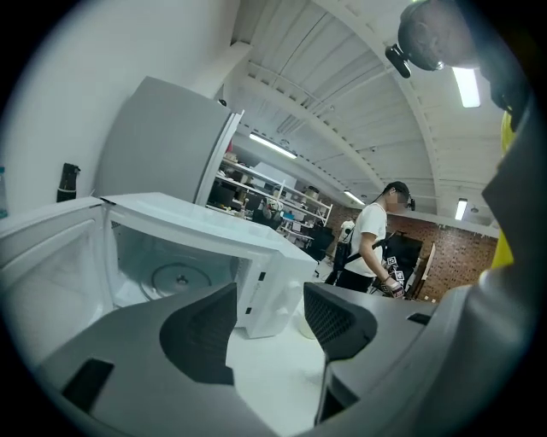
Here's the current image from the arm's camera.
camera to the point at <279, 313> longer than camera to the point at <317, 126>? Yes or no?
No
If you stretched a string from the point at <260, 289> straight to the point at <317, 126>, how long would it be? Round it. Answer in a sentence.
It's about 256 centimetres.
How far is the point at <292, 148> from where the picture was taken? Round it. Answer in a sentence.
It's roughly 331 centimetres from the lens.
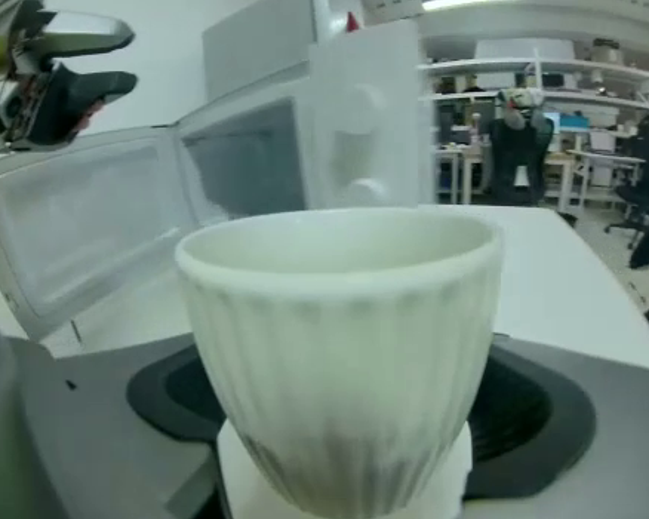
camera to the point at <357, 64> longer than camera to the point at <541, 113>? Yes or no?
No
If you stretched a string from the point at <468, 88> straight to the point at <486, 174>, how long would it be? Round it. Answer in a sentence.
It's about 174 centimetres.
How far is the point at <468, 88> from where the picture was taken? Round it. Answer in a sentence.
It's roughly 206 centimetres from the lens.
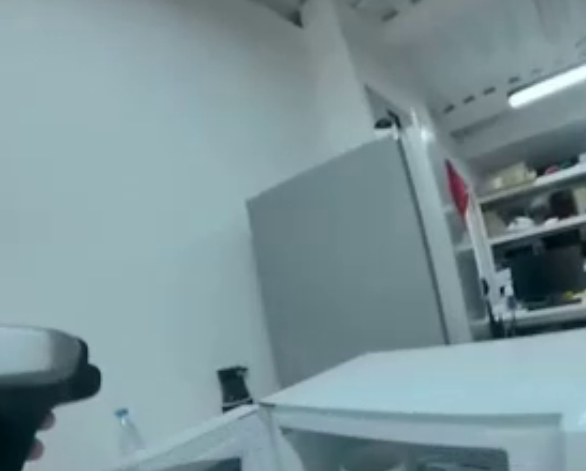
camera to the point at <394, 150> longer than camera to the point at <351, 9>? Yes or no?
No
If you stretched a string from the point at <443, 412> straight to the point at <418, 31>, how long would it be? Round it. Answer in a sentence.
It's about 249 centimetres.
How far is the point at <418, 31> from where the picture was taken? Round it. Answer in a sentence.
It's roughly 202 centimetres from the lens.
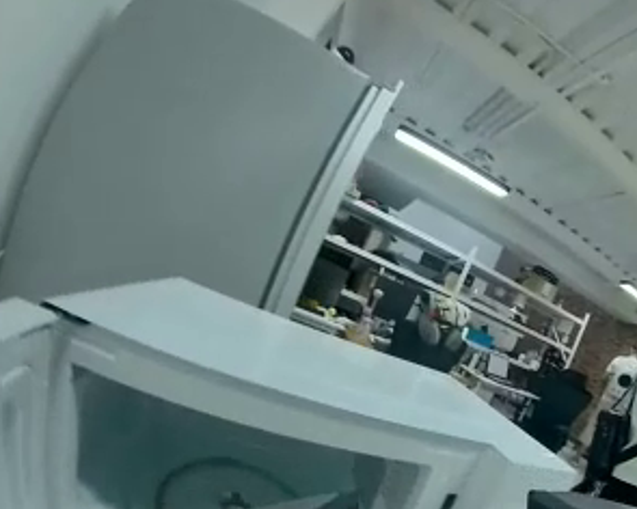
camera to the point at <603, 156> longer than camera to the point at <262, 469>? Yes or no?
Yes
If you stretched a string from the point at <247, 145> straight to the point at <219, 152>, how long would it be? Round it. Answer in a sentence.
It's about 5 centimetres.
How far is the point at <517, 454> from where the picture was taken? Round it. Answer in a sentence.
It's roughly 20 centimetres from the lens.
